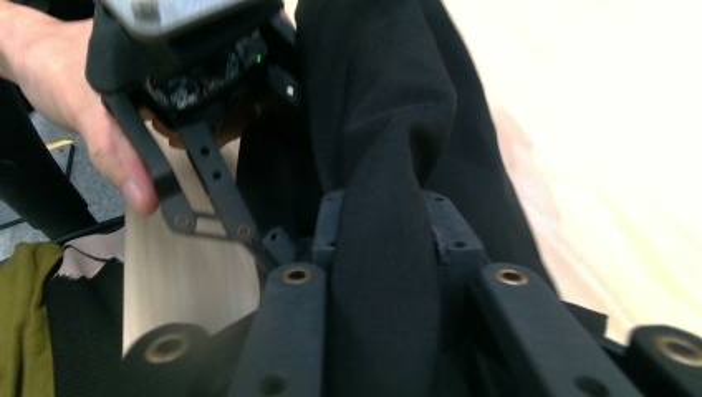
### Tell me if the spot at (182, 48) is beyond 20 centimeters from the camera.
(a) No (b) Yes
(a)

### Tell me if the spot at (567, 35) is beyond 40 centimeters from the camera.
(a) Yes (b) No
(b)

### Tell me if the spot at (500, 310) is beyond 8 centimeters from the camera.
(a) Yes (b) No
(b)

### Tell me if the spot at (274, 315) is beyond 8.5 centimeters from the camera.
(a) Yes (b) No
(b)

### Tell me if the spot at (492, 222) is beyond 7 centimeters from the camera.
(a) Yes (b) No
(a)

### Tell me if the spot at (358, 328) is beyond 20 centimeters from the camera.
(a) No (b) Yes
(a)

